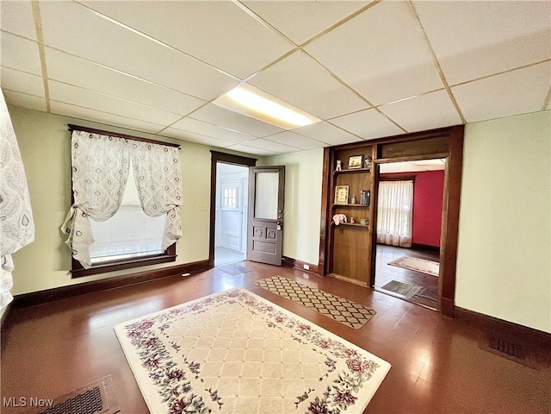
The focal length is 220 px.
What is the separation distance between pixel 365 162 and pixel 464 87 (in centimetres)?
198

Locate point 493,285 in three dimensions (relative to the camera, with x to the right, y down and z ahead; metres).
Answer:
(2.52, 0.91, 2.50)

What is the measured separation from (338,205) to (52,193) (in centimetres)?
435

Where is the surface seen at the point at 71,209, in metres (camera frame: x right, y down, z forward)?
(-2.69, 0.03, 2.87)

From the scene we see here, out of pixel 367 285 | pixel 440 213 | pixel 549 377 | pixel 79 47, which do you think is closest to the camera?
pixel 79 47

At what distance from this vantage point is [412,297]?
3.31m

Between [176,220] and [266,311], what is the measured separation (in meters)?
2.23

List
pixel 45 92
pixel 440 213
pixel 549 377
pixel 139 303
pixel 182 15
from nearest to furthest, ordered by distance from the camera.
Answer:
pixel 182 15 < pixel 549 377 < pixel 45 92 < pixel 139 303 < pixel 440 213

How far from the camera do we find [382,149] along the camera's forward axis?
3.61 m

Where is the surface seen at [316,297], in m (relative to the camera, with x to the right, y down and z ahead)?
(0.61, 1.33, 3.22)

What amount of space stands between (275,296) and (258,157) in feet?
10.6

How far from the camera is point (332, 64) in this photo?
160cm

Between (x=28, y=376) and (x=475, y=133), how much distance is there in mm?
4939

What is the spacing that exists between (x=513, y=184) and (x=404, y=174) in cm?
524

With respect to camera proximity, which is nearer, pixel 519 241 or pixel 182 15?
pixel 182 15

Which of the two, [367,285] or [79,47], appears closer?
[79,47]

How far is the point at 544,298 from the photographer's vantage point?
2.21m

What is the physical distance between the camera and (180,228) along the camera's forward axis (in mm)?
3838

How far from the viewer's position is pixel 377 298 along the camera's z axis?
3.25 meters

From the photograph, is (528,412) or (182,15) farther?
(528,412)

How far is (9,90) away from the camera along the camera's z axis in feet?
7.02

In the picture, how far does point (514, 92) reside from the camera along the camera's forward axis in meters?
1.90

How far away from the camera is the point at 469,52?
1414mm
